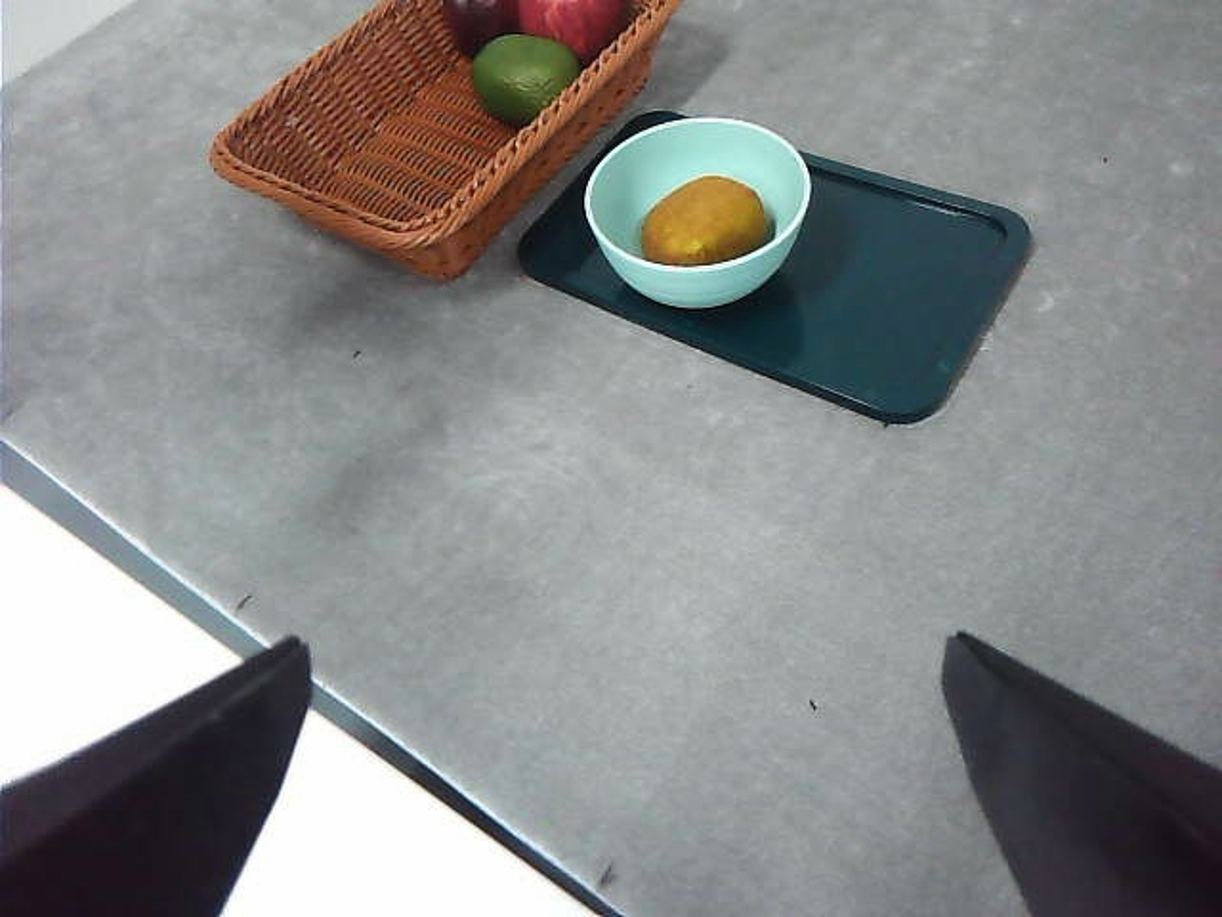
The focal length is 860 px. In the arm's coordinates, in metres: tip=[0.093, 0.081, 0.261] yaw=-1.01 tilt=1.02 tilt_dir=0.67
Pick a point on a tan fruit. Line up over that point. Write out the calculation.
Tan fruit: at (707, 220)
Where the gripper would land: below the image
Offset right in the image ≈ 0.012 m
Offset up in the image ≈ 0.328 m
Image right, in the arm's axes = (cos(yaw), sin(yaw)) = (cos(-1.01), sin(-1.01)) = (0.532, -0.847)
Image up, in the arm's axes = (-sin(yaw), cos(yaw)) = (0.847, 0.532)
Move = offset right × image right + offset up × image up = 0.012 × (0.532, -0.847) + 0.328 × (0.847, 0.532) = (0.284, 0.164) m
New position = tip + move = (0.093, 0.081) + (0.284, 0.164) = (0.377, 0.245) m
Distance to move = √(0.284² + 0.164²) = 0.328 m
Already lined up (within 0.02 m)? 0.328 ≥ 0.02, so no
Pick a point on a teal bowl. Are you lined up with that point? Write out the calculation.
Teal bowl: at (673, 270)
Where the gripper would land: below the image
Offset right in the image ≈ -0.007 m
Offset up in the image ≈ 0.289 m
Image right, in the arm's axes = (cos(yaw), sin(yaw)) = (cos(-1.01), sin(-1.01)) = (0.532, -0.847)
Image up, in the arm's axes = (-sin(yaw), cos(yaw)) = (0.847, 0.532)
Move = offset right × image right + offset up × image up = -0.007 × (0.532, -0.847) + 0.289 × (0.847, 0.532) = (0.241, 0.160) m
New position = tip + move = (0.093, 0.081) + (0.241, 0.160) = (0.334, 0.241) m
Distance to move = √(0.241² + 0.160²) = 0.289 m
Lined up (within 0.02 m)? 0.289 ≥ 0.02, so no
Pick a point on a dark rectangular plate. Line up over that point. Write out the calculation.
Dark rectangular plate: at (898, 285)
Where the gripper would land: below the image
Offset right in the image ≈ 0.112 m
Offset up in the image ≈ 0.312 m
Image right, in the arm's axes = (cos(yaw), sin(yaw)) = (cos(-1.01), sin(-1.01)) = (0.532, -0.847)
Image up, in the arm's axes = (-sin(yaw), cos(yaw)) = (0.847, 0.532)
Move = offset right × image right + offset up × image up = 0.112 × (0.532, -0.847) + 0.312 × (0.847, 0.532) = (0.324, 0.071) m
New position = tip + move = (0.093, 0.081) + (0.324, 0.071) = (0.417, 0.152) m
Distance to move = √(0.324² + 0.071²) = 0.332 m
Already lined up (within 0.02 m)? 0.332 ≥ 0.02, so no
